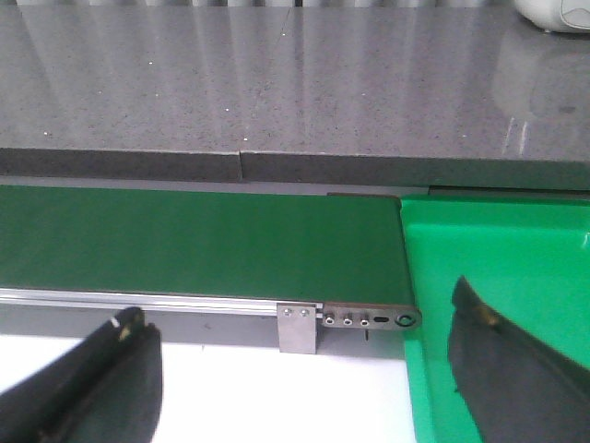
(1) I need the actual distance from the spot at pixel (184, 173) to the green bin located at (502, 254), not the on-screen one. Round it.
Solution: 0.38 m.
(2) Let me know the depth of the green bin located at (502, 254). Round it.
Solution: 0.52 m.
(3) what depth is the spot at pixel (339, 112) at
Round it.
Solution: 0.60 m.
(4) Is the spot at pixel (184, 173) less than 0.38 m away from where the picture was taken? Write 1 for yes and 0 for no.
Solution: 0
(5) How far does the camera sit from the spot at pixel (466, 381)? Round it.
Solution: 0.11 m.
